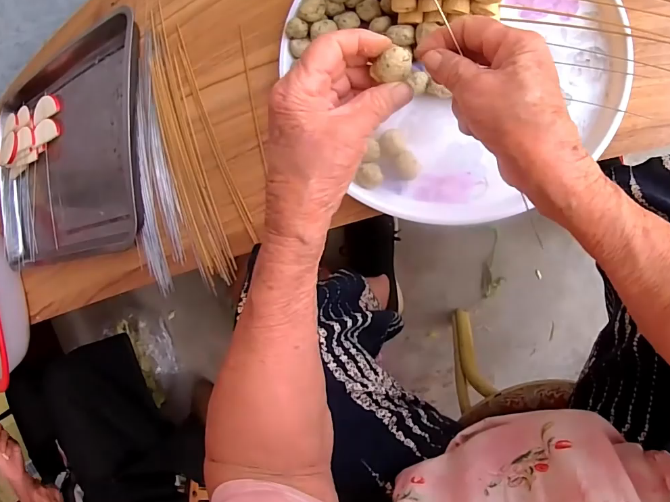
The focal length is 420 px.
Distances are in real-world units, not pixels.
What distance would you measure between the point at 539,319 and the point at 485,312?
101mm

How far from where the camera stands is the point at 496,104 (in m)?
0.186

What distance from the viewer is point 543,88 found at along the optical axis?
18.0cm

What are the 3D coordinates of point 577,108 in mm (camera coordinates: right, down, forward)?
(228, -141, 337)

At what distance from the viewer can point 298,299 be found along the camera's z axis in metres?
0.259

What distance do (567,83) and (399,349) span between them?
571 millimetres

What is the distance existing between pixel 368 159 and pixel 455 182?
89mm

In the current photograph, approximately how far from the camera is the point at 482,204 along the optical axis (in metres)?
0.389

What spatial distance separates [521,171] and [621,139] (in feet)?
0.794

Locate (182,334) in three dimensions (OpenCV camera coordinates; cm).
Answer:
(-37.7, 19.4, 94.8)

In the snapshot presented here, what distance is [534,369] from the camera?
0.688 meters

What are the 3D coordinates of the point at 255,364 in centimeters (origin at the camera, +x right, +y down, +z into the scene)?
(-5.3, 7.0, 25.6)

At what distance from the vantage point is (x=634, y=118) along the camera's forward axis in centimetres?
31.9

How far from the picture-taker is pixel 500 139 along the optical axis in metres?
0.191

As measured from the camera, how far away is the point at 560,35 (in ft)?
1.076

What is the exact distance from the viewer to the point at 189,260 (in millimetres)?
518
